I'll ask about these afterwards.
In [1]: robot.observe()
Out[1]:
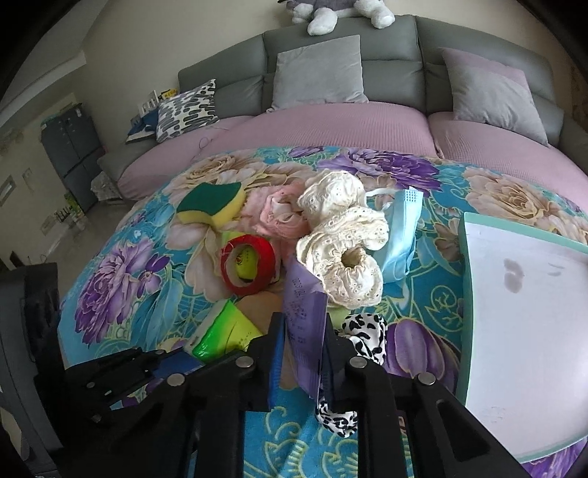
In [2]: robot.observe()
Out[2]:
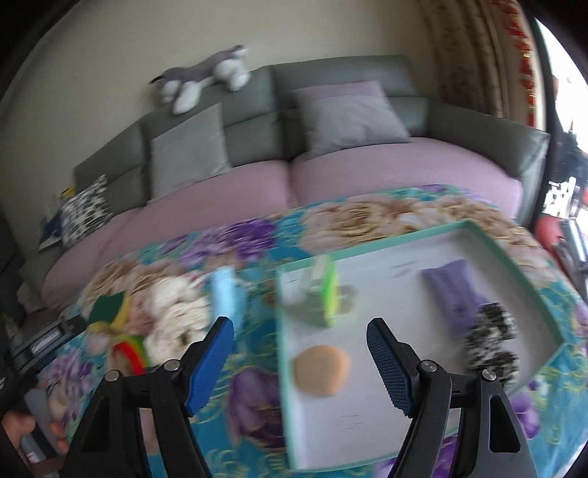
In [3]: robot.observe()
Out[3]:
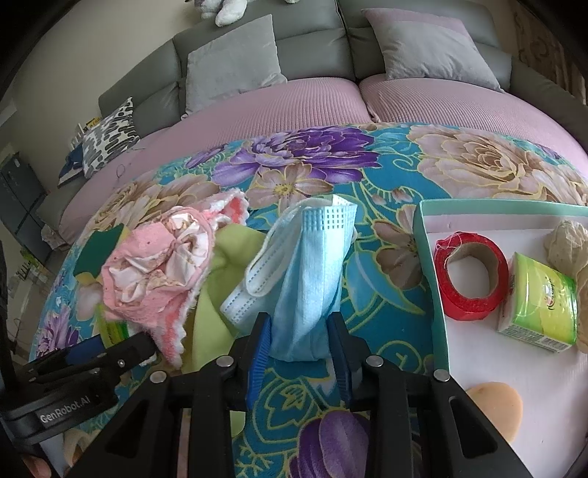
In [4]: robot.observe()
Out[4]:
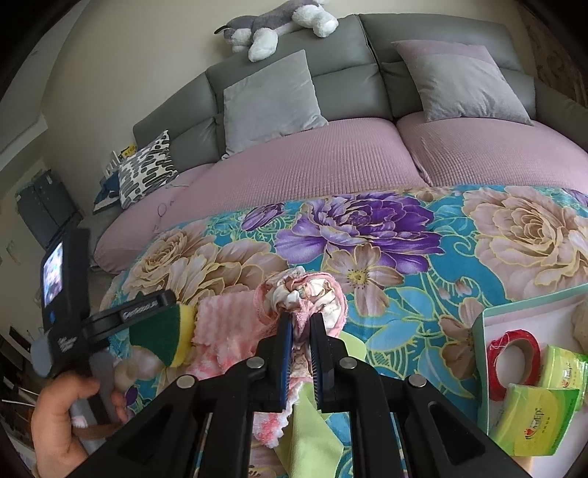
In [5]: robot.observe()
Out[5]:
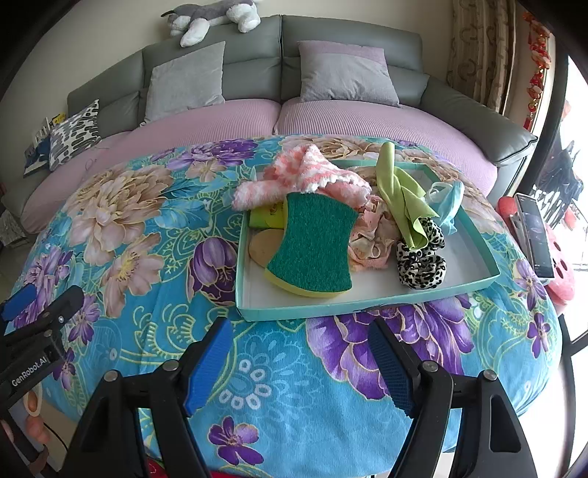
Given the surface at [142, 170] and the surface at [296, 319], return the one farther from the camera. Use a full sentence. Comparing the surface at [142, 170] with the surface at [296, 319], the object at greater depth is the surface at [142, 170].
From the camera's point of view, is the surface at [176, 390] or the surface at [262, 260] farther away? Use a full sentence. Comparing the surface at [176, 390] and the surface at [262, 260], the more distant object is the surface at [262, 260].
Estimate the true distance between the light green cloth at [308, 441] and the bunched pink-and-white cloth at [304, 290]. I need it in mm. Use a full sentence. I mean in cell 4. The distance of the light green cloth at [308, 441] from the bunched pink-and-white cloth at [304, 290] is about 106 mm.
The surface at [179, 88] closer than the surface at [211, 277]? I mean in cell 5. no
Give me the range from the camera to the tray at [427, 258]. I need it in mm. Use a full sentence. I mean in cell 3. The distance from the camera to the tray at [427, 258] is 108 mm.
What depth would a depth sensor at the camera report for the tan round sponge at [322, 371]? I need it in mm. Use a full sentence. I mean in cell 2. The tan round sponge at [322, 371] sits 187 mm from the camera.
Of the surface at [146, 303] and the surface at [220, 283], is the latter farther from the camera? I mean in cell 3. yes
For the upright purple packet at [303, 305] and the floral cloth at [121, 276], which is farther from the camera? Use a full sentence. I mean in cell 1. Of the pair the upright purple packet at [303, 305] and the floral cloth at [121, 276], the one farther out is the floral cloth.
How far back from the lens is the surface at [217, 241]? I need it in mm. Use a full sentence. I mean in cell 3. The surface at [217, 241] appears at a camera distance of 152 mm.
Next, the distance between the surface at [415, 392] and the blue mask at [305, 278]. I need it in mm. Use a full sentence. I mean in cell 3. The segment joining the surface at [415, 392] and the blue mask at [305, 278] has a length of 68 mm.
